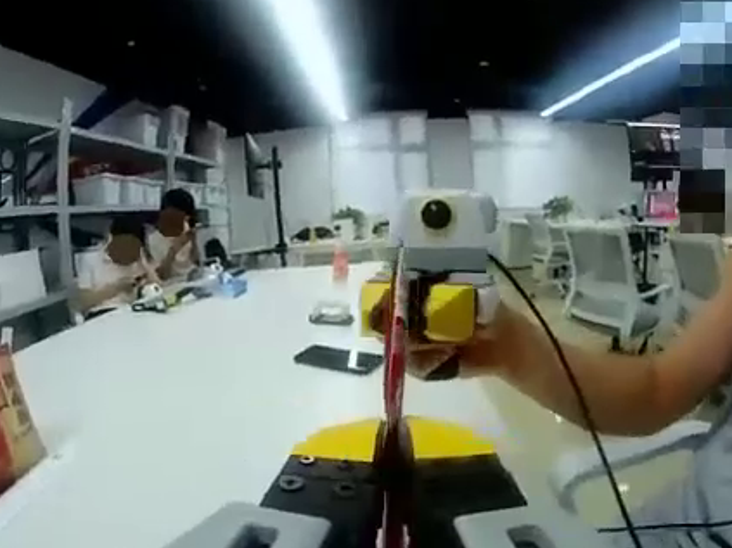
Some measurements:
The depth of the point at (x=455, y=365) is 0.3 m.
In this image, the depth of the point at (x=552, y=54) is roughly 2.9 m.
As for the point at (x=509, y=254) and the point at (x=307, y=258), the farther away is the point at (x=509, y=254).
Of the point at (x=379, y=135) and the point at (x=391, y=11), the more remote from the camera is the point at (x=379, y=135).
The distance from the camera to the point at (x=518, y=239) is 4.7 m.
